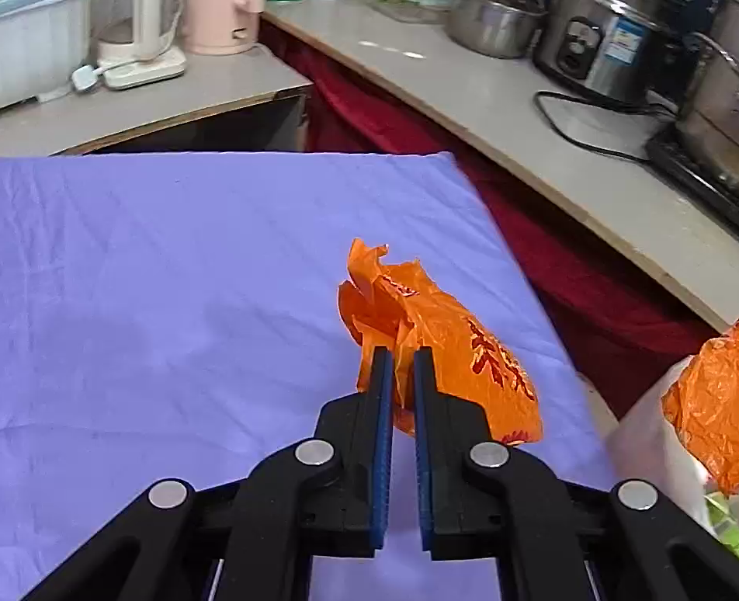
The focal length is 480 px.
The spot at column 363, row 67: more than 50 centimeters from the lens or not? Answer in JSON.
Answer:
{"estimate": true}
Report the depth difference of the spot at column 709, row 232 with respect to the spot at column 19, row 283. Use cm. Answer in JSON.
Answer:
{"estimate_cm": 19.6}
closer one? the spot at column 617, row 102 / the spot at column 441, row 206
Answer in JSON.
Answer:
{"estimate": "spot at column 441, row 206"}
